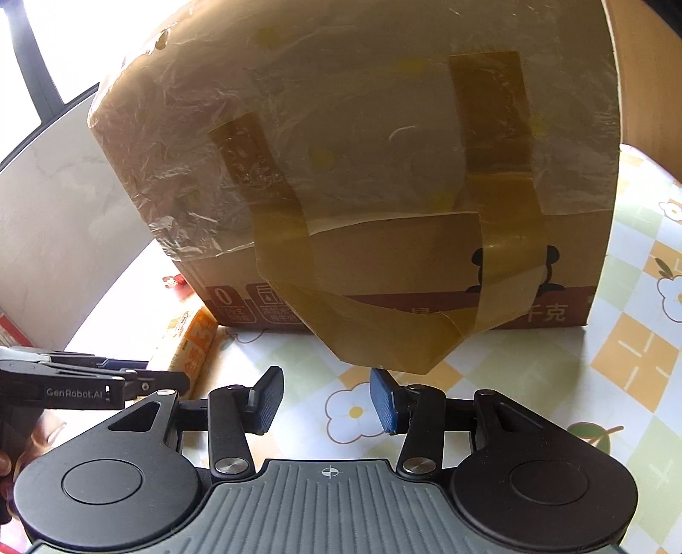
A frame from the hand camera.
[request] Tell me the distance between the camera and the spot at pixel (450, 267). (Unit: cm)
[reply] 15.5
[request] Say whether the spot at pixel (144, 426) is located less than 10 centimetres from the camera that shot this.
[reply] Yep
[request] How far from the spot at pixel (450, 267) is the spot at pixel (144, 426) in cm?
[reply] 14.9
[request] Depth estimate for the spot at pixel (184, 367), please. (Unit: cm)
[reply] 23.2
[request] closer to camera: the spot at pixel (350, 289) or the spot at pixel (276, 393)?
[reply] spot at pixel (276, 393)
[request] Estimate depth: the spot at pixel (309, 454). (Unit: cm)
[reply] 16.9
